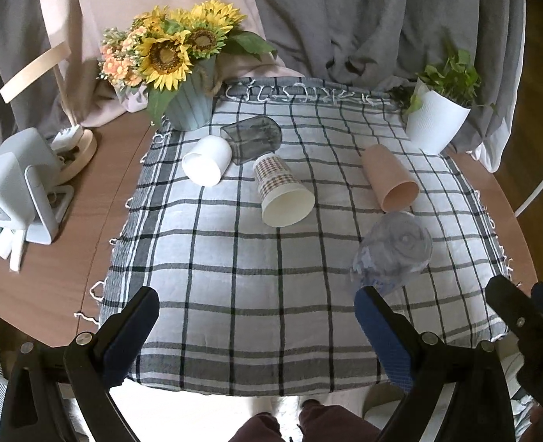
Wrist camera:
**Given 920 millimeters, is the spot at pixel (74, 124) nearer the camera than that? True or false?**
True.

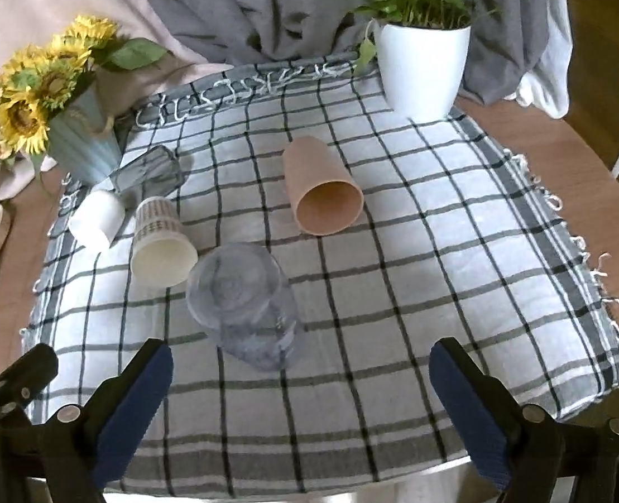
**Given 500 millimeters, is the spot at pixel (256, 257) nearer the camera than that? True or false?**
True.

